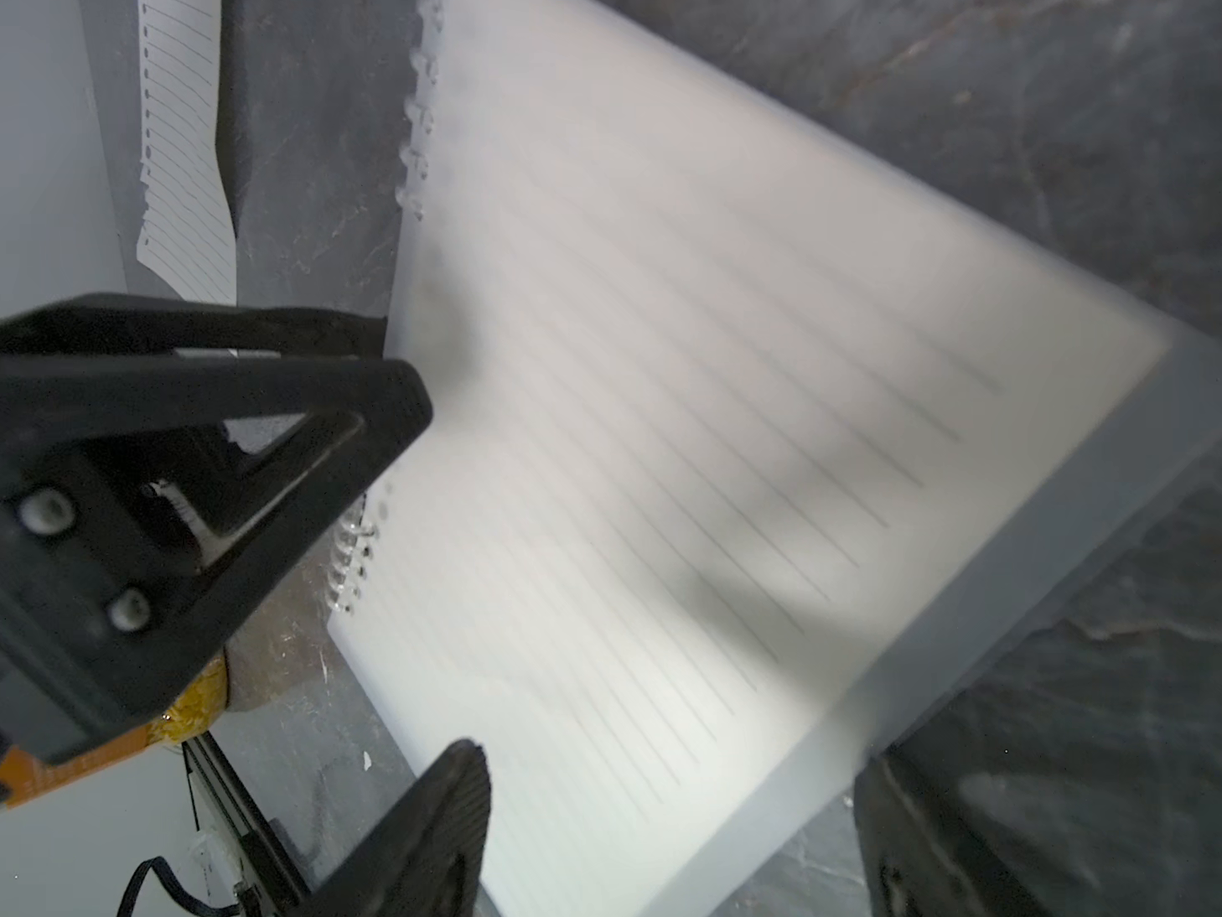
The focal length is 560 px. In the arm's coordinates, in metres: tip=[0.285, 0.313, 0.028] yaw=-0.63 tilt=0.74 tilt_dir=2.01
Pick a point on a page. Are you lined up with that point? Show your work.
Page: pixel (189, 240)
Where the gripper would land, going straight down: (733, 717)
Offset right in the picture ≈ -0.344 m
Offset up in the picture ≈ 0.122 m
Picture right, in the arm's axes = (cos(yaw), sin(yaw)) = (cos(-0.63), sin(-0.63)) = (0.808, -0.589)
Picture up, in the arm's axes = (-sin(yaw), cos(yaw)) = (0.589, 0.808)
Move = offset right × picture right + offset up × picture up = -0.344 × (0.808, -0.589) + 0.122 × (0.589, 0.808) = (-0.206, 0.301) m
Target = tip + move = (0.285, 0.313) + (-0.206, 0.301) = (0.079, 0.614) m
Distance to move = √((-0.206)² + 0.301²) = 0.365 m
Lined up (within 0.02 m)? 0.365 ≥ 0.02, so no
